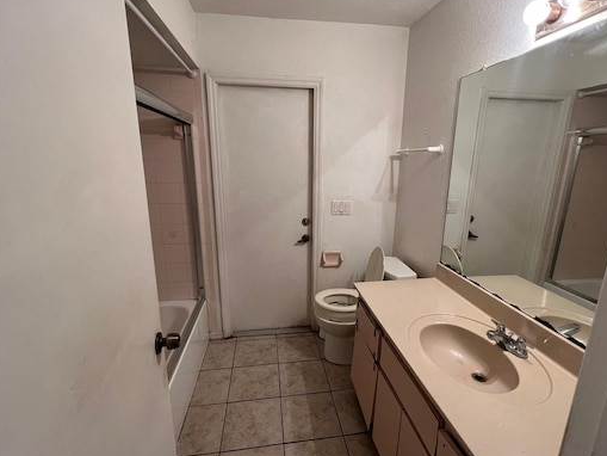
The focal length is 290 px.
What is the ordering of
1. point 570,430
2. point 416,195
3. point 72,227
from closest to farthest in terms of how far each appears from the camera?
point 570,430 < point 72,227 < point 416,195

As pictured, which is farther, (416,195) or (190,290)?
(190,290)

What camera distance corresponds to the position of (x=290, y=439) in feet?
5.04

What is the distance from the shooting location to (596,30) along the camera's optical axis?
88 centimetres

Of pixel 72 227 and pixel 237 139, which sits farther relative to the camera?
pixel 237 139

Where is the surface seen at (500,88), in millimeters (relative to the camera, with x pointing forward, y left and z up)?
(1262, -892, 627)

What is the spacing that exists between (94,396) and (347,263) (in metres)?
1.92

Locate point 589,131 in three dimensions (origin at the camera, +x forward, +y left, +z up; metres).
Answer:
(0.92, -0.96, 0.32)

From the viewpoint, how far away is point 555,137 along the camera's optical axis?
1034 millimetres

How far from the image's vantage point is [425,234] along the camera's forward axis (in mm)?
1813

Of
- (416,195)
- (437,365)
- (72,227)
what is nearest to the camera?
(72,227)

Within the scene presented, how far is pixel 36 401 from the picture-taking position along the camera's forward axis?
42cm

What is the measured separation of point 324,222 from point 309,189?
29cm

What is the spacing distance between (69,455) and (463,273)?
62.2 inches

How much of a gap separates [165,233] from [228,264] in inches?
21.0

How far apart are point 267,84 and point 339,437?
7.30 ft

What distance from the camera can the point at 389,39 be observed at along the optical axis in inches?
78.6

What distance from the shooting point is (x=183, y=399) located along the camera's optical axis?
166 centimetres

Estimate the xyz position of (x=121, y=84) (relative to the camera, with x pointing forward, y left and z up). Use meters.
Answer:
(0.69, 0.42, 0.33)

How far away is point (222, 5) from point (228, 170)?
100 centimetres

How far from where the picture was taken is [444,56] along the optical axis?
1617 millimetres

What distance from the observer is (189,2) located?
1.77 metres

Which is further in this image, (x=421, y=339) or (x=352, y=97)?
(x=352, y=97)
